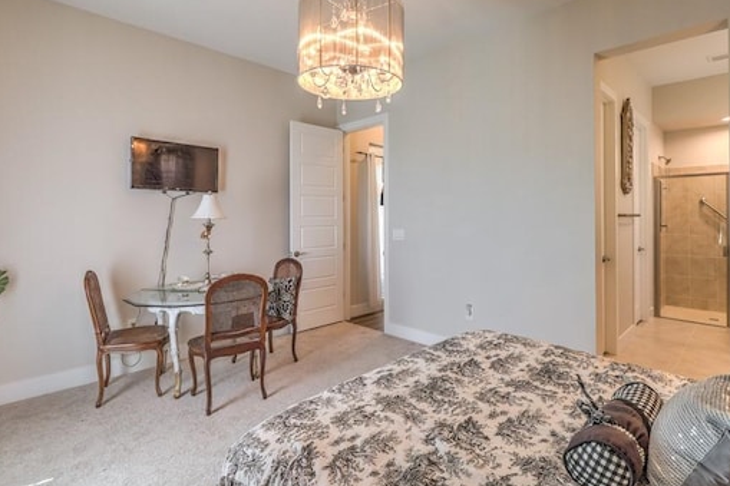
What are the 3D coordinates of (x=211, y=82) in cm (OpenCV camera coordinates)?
(-148, -156, 381)

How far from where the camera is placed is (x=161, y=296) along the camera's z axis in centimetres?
304

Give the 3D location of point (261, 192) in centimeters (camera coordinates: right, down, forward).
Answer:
(-109, -54, 421)

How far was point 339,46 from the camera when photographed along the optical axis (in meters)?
1.81

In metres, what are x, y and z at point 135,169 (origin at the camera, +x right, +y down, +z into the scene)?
(-1.90, -0.62, 3.32)

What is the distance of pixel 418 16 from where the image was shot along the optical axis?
10.1 ft

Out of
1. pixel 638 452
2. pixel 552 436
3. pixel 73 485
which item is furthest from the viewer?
pixel 73 485

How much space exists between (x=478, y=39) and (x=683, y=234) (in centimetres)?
401

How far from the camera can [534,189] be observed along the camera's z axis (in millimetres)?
3090

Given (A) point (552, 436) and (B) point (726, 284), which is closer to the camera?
(A) point (552, 436)

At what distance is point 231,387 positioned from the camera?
3051 mm

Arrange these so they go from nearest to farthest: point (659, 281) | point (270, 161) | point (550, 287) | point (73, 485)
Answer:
point (73, 485)
point (550, 287)
point (270, 161)
point (659, 281)

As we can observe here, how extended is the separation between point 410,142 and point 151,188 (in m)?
2.45

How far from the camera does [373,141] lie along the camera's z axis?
551 cm

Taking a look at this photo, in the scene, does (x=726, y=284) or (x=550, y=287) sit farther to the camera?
(x=726, y=284)

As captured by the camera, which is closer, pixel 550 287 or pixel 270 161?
pixel 550 287

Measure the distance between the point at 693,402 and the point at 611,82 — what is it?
137 inches

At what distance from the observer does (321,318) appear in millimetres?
4619

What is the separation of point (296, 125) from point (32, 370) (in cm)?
305

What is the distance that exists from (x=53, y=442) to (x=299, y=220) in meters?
2.64

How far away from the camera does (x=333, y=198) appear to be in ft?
15.3

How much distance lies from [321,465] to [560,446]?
703mm

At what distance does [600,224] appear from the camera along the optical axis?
9.38ft
